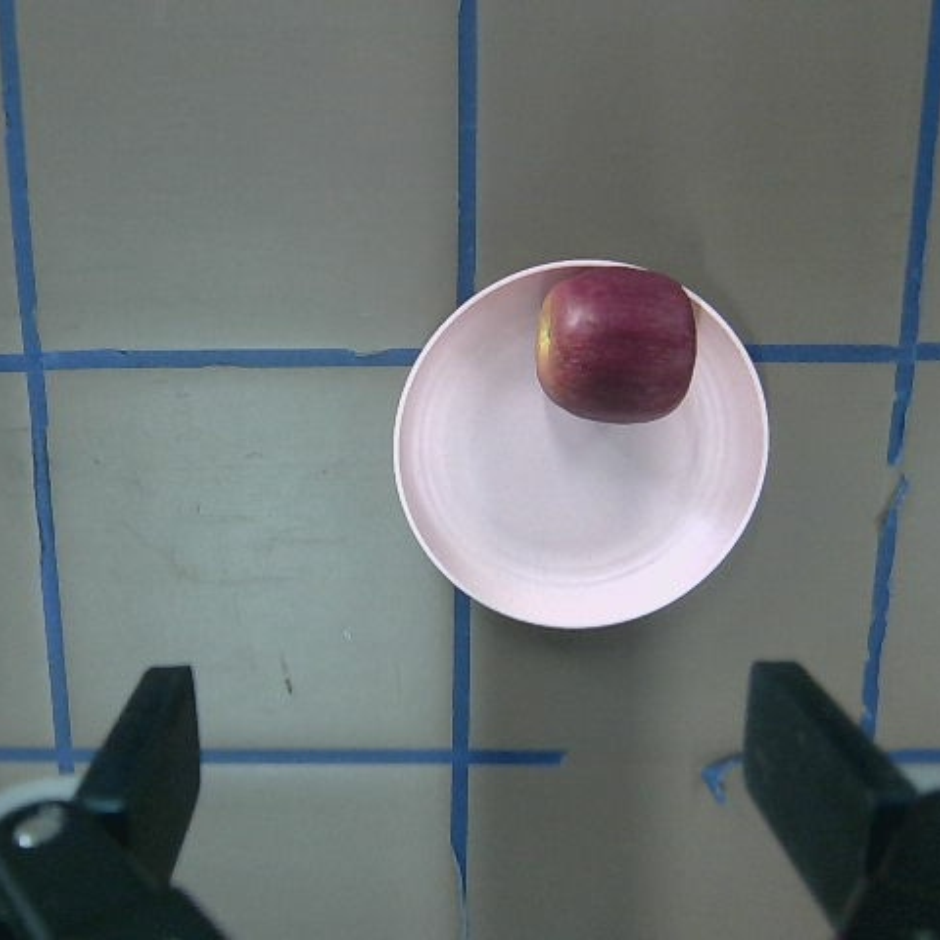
Q: If the robot grabbed at the view's centre and missed the dark red apple, which way should the next attempt move, right or left?
A: right
Q: If the dark red apple swapped spots with whatever lies at the centre of the frame, would the centre item head left or right?
A: right
